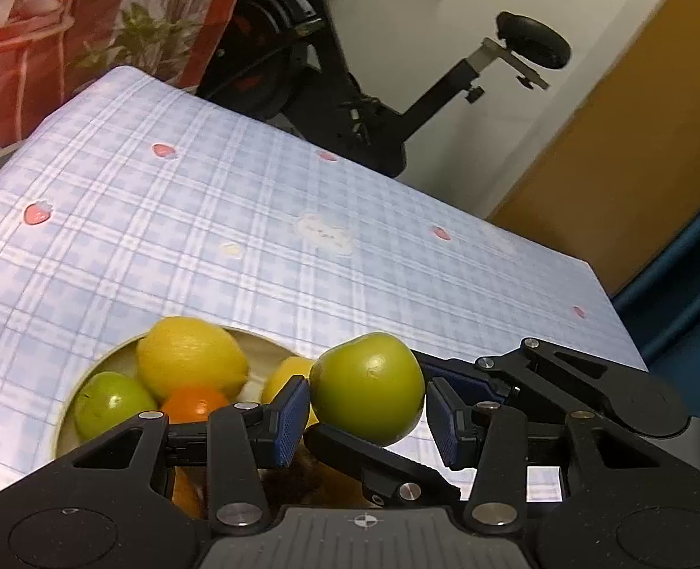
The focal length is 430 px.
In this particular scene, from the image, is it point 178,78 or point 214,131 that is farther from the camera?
point 178,78

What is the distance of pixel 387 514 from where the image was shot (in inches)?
2.37

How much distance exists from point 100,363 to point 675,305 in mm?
895

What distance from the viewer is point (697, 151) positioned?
575 millimetres

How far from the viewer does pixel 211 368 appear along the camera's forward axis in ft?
0.687

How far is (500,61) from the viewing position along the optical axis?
1.140m

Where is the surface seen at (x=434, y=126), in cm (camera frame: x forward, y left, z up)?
(131.8, -27.0, 51.2)

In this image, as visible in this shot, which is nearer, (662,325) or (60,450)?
(60,450)

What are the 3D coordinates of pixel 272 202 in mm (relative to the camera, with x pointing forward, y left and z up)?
(414, 76, 80)

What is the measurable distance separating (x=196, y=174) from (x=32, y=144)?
6.72 inches

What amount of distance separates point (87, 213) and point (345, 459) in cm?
28.4

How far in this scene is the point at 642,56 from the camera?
1.790 feet

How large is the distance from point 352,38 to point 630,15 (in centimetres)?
89.9

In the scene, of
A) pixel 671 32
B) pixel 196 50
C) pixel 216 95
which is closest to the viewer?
pixel 671 32

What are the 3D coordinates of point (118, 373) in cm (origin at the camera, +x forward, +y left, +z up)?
(19.5, 11.8, -4.5)

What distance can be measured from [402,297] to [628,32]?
1.225 m

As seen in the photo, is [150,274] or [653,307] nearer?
[150,274]

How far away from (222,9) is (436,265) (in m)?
0.925

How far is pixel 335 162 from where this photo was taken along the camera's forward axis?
0.533 m

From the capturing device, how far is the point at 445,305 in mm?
435

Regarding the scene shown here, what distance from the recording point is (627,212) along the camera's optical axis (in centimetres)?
69.4

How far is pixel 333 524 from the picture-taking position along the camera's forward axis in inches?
2.29

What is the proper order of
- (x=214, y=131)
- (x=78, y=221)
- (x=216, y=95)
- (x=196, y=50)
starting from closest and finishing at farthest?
(x=78, y=221), (x=214, y=131), (x=196, y=50), (x=216, y=95)
